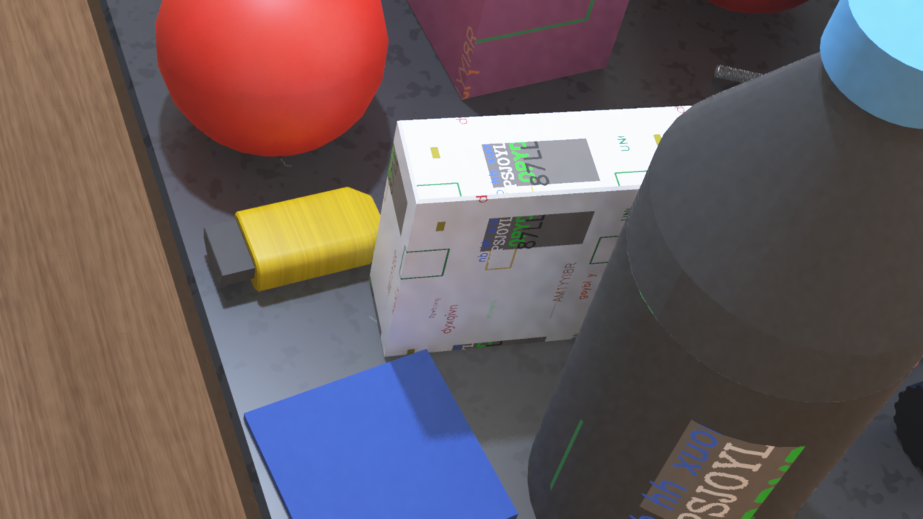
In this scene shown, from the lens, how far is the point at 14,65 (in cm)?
136.2

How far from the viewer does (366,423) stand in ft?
1.231

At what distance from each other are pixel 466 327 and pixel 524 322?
0.018 metres

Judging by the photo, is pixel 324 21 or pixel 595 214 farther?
pixel 324 21

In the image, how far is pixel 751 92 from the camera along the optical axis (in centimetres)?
26.5

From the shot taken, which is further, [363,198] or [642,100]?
[642,100]

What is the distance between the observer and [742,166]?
257 millimetres

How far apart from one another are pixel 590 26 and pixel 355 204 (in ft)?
0.355

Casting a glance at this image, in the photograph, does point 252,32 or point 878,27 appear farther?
point 252,32

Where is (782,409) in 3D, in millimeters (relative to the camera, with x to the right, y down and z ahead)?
(65, 31, 276)

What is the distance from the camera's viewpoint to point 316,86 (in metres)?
0.388

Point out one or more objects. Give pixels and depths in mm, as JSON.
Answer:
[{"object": "box", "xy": [504, 224], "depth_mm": 349}]

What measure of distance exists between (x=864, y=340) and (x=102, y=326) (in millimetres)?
1024

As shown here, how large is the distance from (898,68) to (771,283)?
0.049 m

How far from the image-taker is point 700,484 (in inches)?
12.02

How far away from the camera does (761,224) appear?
0.254 metres

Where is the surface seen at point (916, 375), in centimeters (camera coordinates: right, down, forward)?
(14.1, 3.6, 41.9)

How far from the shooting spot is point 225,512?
43.95 inches
